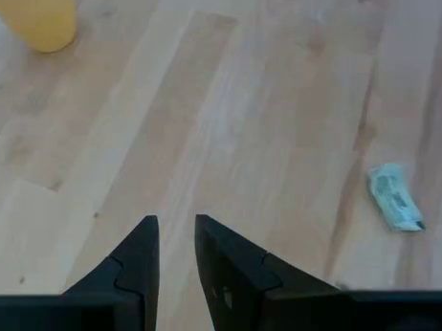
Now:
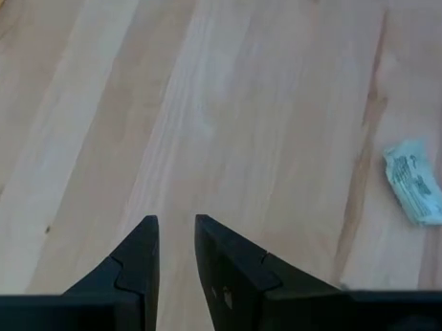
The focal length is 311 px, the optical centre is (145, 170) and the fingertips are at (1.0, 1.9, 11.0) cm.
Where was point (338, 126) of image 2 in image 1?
[333, 150]
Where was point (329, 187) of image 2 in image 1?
[324, 197]
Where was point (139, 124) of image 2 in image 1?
[175, 139]
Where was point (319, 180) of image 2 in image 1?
[315, 191]
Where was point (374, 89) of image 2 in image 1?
[364, 123]
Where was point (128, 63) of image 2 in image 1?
[169, 92]
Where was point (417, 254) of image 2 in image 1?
[394, 255]
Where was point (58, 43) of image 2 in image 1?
[114, 74]
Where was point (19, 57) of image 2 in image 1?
[82, 83]
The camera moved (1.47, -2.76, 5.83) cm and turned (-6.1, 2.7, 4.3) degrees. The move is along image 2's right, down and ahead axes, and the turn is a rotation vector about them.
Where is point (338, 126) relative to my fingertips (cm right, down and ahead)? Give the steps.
Match in image 1: (333, 150)
Lens distortion: small
With the camera's turn undone = (333, 150) rotated by (6.1, -2.7, -4.3) degrees = (313, 104)
Parallax in x = 313 - 338 = -25 px
Pixels from centre = 313 - 145 = 168 px
Depth = (focal length · move right - pixels from centre · move ahead) / parallax = (311 · 1.47 - 168 · 5.83) / (-25) = (457.17 - 979.44) / (-25) = -522.27 / (-25) = 20.9 cm
Right of the camera ≈ 13.2 cm
Down from the camera ≈ -3.0 cm
From the fingertips = (right, down, depth) - fingertips = (13.2, -3.0, 20.9) - (1.0, 1.9, 11.0) = (12.2, -4.9, 9.9) cm
Would closing now pinch that exact spot? no
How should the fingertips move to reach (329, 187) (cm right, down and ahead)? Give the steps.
Match in image 1: (324, 197)
Lens distortion: small
With the camera's turn undone = (324, 197) rotated by (6.1, -2.7, -4.3) degrees = (305, 151)
Parallax in y = 151 - 187 = -36 px
Pixels from centre = 151 - 170 = -19 px
Depth = (focal length · move down - pixels from centre · move ahead) / parallax = (311 · (-2.76) - (-19) · 5.83) / (-36) = (-858.36 - (-110.77)) / (-36) = -747.59 / (-36) = 20.8 cm
Right of the camera ≈ 12.5 cm
Down from the camera ≈ 1.1 cm
From the fingertips = (right, down, depth) - fingertips = (12.5, 1.1, 20.8) - (1.0, 1.9, 11.0) = (11.5, -0.8, 9.8) cm
Would closing now pinch that exact spot? no
